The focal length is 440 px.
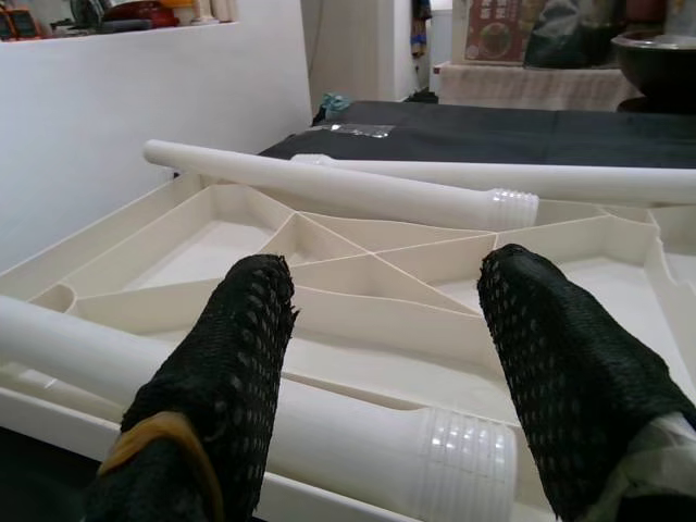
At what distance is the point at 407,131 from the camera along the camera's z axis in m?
0.646

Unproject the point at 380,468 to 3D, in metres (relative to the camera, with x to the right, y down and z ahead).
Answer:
(0.010, 0.069, 0.143)

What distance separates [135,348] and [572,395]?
0.179 meters

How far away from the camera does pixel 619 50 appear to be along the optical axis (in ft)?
2.516

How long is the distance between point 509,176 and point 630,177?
0.283ft

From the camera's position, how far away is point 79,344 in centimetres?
19.9

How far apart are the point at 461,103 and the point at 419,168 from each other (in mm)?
771

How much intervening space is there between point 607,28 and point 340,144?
2.407 feet

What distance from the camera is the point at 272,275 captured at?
9.3 centimetres

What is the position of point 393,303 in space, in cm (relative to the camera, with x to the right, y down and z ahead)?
(2.4, 2.5, 23.8)

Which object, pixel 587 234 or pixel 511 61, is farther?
pixel 511 61

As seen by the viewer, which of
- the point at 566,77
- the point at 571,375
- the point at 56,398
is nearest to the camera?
the point at 571,375

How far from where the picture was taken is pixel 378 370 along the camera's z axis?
9.13 inches

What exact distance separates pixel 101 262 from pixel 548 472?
31.7cm

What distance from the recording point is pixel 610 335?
0.063 m

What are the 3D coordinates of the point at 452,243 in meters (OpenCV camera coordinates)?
(0.070, -0.009, 0.296)

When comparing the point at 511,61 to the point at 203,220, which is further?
the point at 511,61

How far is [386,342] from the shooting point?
0.807 ft

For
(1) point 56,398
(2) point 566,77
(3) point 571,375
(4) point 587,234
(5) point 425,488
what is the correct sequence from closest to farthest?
(3) point 571,375 < (5) point 425,488 < (1) point 56,398 < (4) point 587,234 < (2) point 566,77

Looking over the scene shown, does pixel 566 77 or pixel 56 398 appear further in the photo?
pixel 566 77

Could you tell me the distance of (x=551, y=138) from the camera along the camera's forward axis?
22.83 inches

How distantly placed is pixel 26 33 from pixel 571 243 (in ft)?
3.890

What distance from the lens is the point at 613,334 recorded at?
0.208 feet
